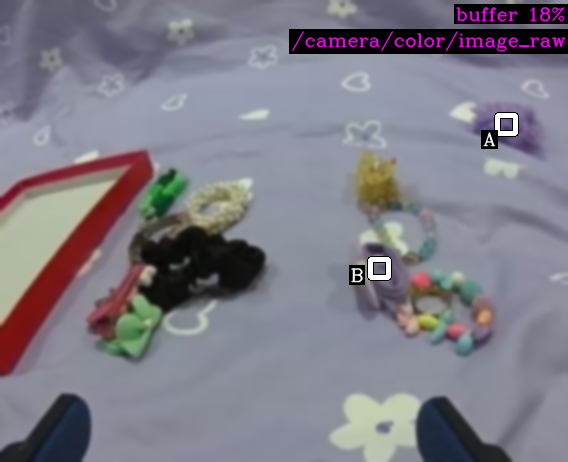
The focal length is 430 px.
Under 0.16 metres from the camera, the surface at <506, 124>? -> no
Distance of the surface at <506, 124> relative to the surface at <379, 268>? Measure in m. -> 0.233 metres
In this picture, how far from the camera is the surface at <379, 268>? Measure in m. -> 0.250 metres
